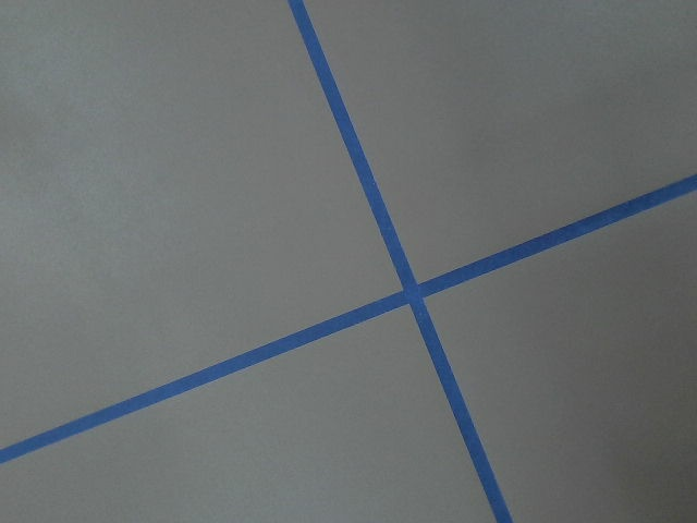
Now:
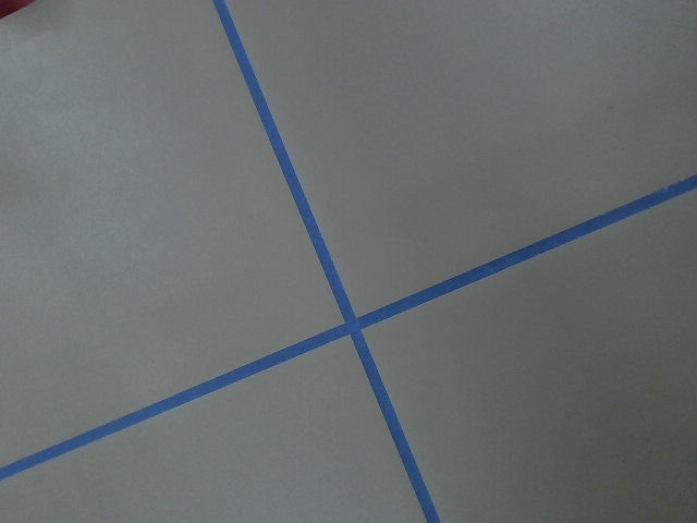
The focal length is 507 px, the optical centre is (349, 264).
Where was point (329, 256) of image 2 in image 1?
[385, 209]
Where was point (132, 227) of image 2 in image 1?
[144, 170]
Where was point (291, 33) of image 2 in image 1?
out of view
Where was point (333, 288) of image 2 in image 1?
[390, 248]
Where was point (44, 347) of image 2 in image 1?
[37, 313]
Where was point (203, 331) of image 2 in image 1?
[230, 297]
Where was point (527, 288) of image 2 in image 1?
[628, 251]
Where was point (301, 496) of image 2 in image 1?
[347, 493]
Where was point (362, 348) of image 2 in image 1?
[423, 320]
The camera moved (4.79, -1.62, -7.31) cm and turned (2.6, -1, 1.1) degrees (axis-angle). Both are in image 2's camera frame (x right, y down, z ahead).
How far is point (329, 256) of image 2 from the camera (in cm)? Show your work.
In image 1: (385, 209)
Lens distortion: small
Corrected for the turn = (385, 209) rotated by (-2.6, 1, -1.1) degrees = (393, 231)
Disparity in x = 393 − 329 = 64 px
Pixels from centre = 393 − 349 = 44 px
Depth = (focal length × move right − pixels from centre × move ahead) ÷ disparity = (507 × 4.79 − 44 × (-7.31)) ÷ 64 = (2428.53 − (-321.64)) ÷ 64 = 2750.17 ÷ 64 = 43.0 cm
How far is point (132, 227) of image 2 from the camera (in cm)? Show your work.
In image 1: (144, 170)
Lens distortion: small
Corrected for the turn = (144, 170) rotated by (-2.6, 1, -1.1) degrees = (154, 198)
Disparity in y = 198 − 227 = -29 px
Pixels from centre = 198 − 264 = -66 px
Depth = (focal length × move down − pixels from centre × move ahead) ÷ disparity = (507 × (-1.62) − (-66) × (-7.31)) ÷ (-29) = (-821.34 − 482.46) ÷ (-29) = -1303.8 ÷ (-29) = 45.0 cm
